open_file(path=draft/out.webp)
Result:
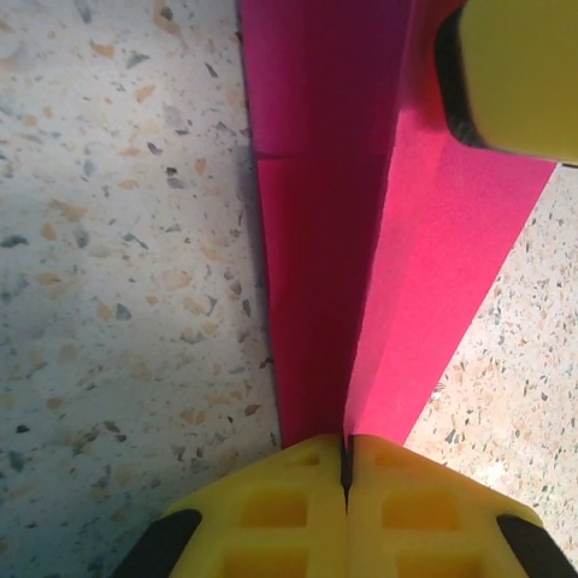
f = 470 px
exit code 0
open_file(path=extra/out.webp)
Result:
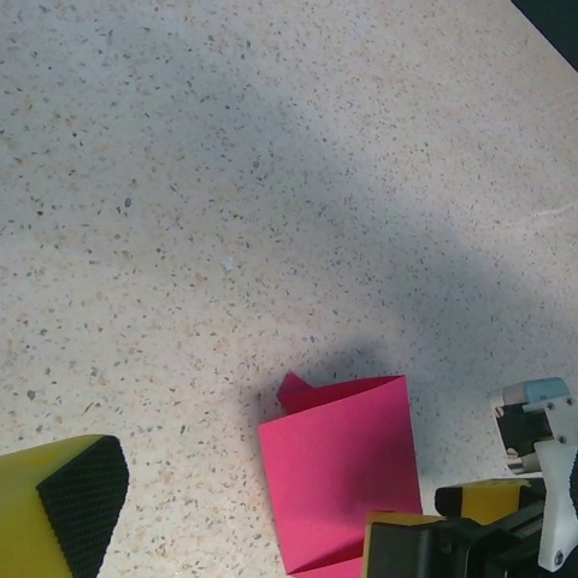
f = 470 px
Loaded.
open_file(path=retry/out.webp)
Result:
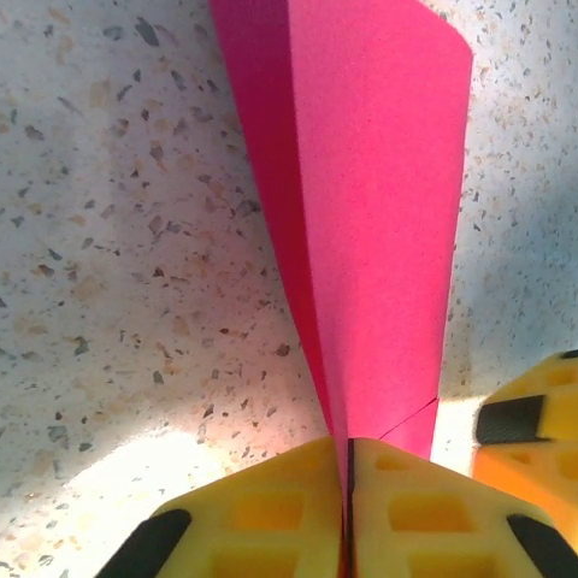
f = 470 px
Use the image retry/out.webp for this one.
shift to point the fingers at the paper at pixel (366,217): right 0.2 inches, then up 1.3 inches
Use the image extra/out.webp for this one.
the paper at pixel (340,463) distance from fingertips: 7.6 inches
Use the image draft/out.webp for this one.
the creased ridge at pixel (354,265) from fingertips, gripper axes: right 0.0 inches, then up 1.4 inches, then forward 0.5 inches
